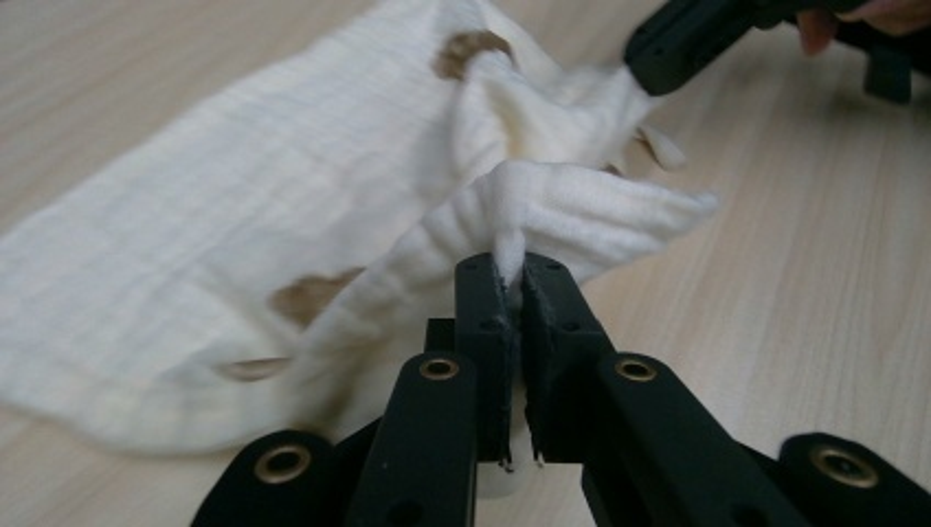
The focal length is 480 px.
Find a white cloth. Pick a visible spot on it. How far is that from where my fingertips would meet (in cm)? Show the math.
Where the fingertips would meet: pixel (506, 295), depth ≈ 11.4 cm
White cloth: pixel (273, 192), depth ≈ 19.1 cm
Forward = object depth - fingertip depth = 19.1 - 11.4 = 7.7 cm
Right of the fingertips ≈ -8.7 cm
Down from the fingertips ≈ -3.6 cm
Straight-line distance = sqrt(forward^2 + right^2 + down^2) = sqrt(7.7^2 + (-8.7)^2 + (-3.6)^2) = 12.2 cm
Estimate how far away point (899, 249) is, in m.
0.20
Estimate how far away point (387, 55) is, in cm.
23.9
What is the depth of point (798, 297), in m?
0.18
